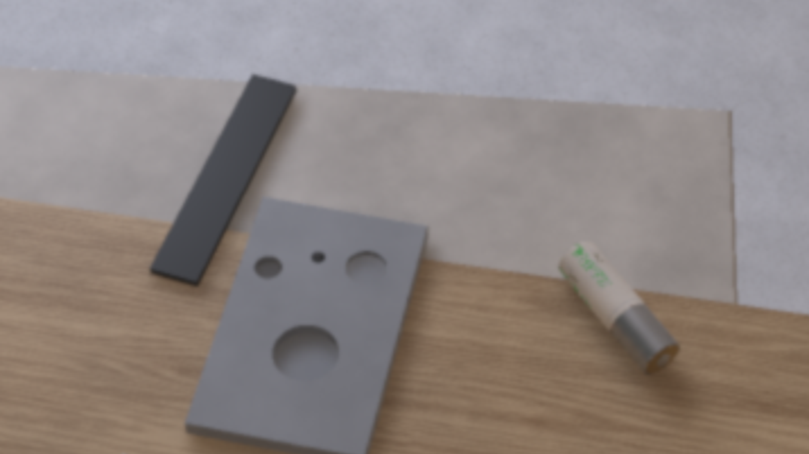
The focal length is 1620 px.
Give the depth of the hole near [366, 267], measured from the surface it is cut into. Around 0.3 cm.
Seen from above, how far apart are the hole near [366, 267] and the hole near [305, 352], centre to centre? Around 5.6 cm.
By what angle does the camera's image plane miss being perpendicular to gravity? Around 37°.
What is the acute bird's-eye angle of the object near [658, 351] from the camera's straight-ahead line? Around 31°.
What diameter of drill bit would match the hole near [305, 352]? Around 3.1 cm.
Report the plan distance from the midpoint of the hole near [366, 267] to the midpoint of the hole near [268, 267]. Around 4.7 cm.
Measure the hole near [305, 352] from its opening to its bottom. Around 0.6 cm.
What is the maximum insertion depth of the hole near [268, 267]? Around 0.5 cm.
